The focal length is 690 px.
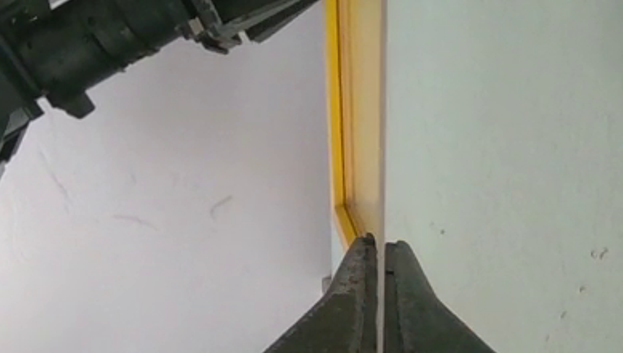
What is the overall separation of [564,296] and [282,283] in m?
0.712

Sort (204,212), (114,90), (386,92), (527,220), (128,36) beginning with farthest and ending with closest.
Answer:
1. (204,212)
2. (114,90)
3. (128,36)
4. (386,92)
5. (527,220)

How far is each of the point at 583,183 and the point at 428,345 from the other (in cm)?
9.7

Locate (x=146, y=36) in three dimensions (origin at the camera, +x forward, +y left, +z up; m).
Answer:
(0.453, 0.102, 0.089)

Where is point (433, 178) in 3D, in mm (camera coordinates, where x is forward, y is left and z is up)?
(302, -55, -1)

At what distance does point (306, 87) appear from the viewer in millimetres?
749

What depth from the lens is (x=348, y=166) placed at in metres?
0.504

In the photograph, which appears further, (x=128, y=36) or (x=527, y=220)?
(x=128, y=36)

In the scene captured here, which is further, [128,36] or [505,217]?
[128,36]

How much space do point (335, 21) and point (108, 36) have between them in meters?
0.146

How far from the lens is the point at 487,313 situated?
0.246 meters

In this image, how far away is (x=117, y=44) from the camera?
1.495 ft

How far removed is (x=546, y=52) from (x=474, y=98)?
60mm

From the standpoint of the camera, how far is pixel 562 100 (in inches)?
6.84

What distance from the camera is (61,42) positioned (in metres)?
0.456

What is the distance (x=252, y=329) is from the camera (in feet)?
2.988

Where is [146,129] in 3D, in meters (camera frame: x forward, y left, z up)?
(0.743, 0.166, 0.049)

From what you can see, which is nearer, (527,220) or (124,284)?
(527,220)

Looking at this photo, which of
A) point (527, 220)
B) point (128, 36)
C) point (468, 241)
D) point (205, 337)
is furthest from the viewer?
point (205, 337)

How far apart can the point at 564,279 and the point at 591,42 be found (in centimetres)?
6.4

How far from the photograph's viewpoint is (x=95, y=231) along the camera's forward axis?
0.794 meters

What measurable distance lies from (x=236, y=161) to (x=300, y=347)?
0.697 metres

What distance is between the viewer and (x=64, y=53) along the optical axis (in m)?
0.458
